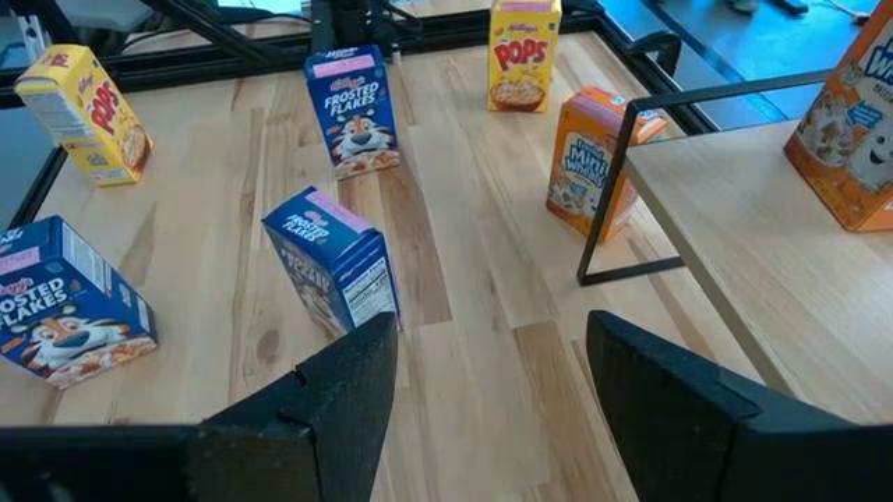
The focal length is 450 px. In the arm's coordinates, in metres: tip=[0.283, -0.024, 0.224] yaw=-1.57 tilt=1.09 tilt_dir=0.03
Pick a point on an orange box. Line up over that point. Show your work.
Orange box: pixel (593, 159)
Going straight down, the gripper lands: below the image
Error right in the image ≈ 0.097 m
Error up in the image ≈ 0.252 m
Image right, in the arm's axes = (cos(yaw), sin(yaw)) = (cos(-1.57), sin(-1.57)) = (0.001, -1.000)
Image up, in the arm's axes = (-sin(yaw), cos(yaw)) = (1.000, 0.001)
Move = error right × image right + error up × image up = 0.097 × (0.001, -1.000) + 0.252 × (1.000, 0.001) = (0.252, -0.097) m
New position = tip + move = (0.283, -0.024) + (0.252, -0.097) = (0.535, -0.121) m
Distance to move = √(0.252² + (-0.097)²) = 0.270 m
Already lined up (within 0.02 m)? 0.270 ≥ 0.02, so no
